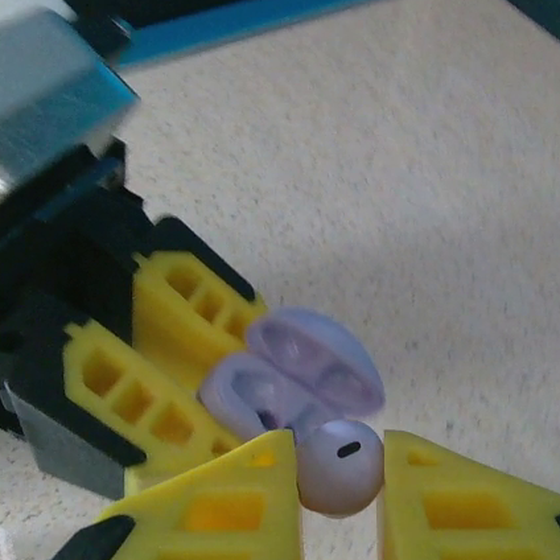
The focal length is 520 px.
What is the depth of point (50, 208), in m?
0.142
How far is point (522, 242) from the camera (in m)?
0.457
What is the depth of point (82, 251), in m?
0.147
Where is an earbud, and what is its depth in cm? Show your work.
Location: (341, 455)
Opposite edges: (340, 420), (340, 517)
Span in the image = 517 - 420 = 97 px
Real span ≈ 1.5 cm
Distance from the camera = focal length · real span / span in the image = 520 · 1.5 / 97 = 8.0 cm
